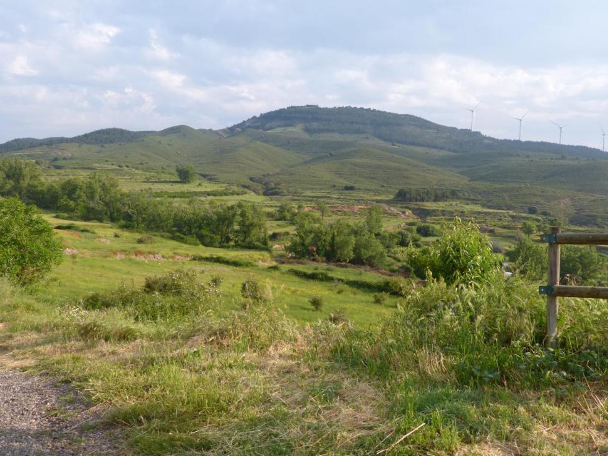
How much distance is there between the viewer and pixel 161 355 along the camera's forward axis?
21.4 ft

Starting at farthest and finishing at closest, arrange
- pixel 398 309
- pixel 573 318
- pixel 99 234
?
pixel 99 234, pixel 398 309, pixel 573 318

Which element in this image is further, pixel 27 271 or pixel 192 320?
pixel 27 271

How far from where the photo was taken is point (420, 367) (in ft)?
18.0

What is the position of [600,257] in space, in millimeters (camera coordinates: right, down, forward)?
(31021, 3047, 50036)

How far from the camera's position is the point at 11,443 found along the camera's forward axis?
4312mm

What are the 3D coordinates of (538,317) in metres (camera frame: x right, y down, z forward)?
(2.89, 1.11, 5.95)

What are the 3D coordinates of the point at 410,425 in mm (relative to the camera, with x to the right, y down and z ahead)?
(872, 1621, 4008)

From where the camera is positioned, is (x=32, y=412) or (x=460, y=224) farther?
(x=460, y=224)

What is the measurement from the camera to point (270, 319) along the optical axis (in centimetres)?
770

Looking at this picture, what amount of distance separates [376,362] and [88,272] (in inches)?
1786

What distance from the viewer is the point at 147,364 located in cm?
625

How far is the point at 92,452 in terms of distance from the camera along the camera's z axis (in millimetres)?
4128

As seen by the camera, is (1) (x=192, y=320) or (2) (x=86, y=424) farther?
(1) (x=192, y=320)

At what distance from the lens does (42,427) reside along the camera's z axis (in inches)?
184

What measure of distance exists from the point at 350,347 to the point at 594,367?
281cm

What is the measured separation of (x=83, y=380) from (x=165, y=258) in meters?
59.1

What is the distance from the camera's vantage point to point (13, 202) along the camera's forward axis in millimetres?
30289

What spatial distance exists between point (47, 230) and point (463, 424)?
3292 centimetres

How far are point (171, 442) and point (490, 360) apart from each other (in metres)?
3.41

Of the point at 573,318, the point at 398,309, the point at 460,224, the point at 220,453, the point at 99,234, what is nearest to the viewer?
the point at 220,453

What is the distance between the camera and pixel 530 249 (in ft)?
174

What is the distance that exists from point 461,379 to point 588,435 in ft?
4.68
